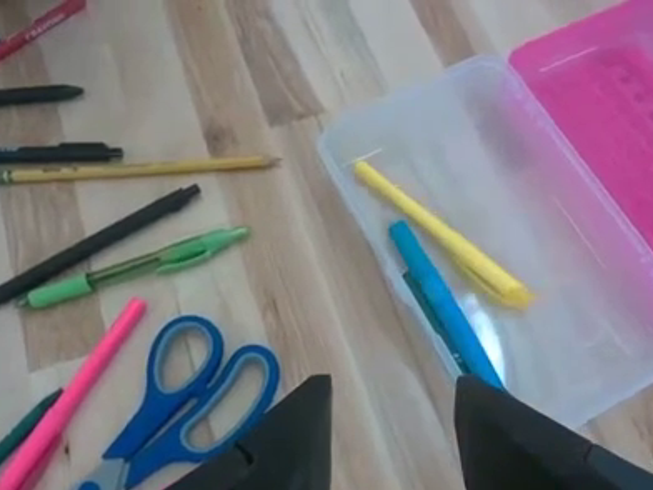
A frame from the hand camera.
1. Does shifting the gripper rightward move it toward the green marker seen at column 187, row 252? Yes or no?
No
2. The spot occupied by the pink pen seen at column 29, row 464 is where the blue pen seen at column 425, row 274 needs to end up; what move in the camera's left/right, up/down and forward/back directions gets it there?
0.212 meters left, then 0.101 meters down, then 0.035 meters back
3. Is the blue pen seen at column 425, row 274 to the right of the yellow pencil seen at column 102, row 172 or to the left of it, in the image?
Right
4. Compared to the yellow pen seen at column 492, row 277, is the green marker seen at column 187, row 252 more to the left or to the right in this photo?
Left
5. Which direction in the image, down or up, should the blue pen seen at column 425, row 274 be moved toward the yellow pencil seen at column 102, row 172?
Up
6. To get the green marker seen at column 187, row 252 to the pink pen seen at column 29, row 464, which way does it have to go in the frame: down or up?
Down
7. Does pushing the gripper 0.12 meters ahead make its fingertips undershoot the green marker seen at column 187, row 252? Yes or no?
Yes
